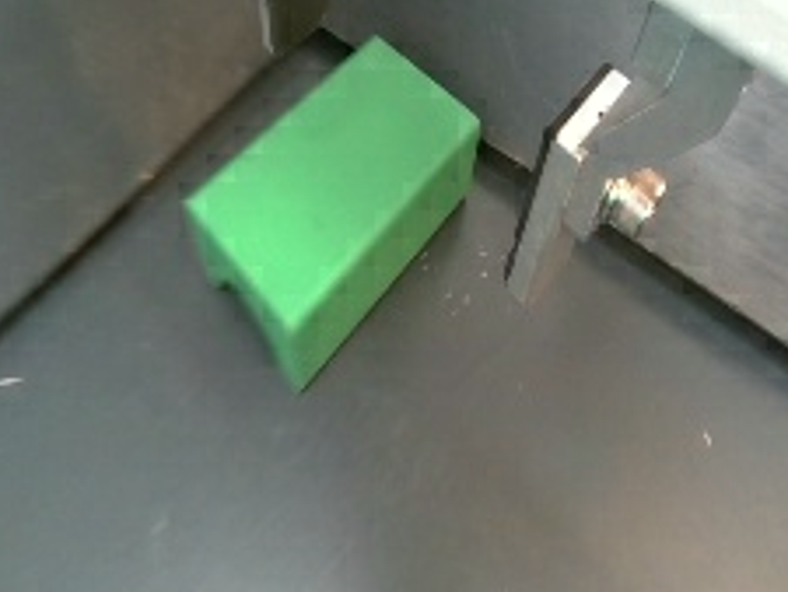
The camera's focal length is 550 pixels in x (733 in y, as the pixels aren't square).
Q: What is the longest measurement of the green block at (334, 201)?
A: about 9.9 centimetres
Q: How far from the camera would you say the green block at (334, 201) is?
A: about 19.6 centimetres
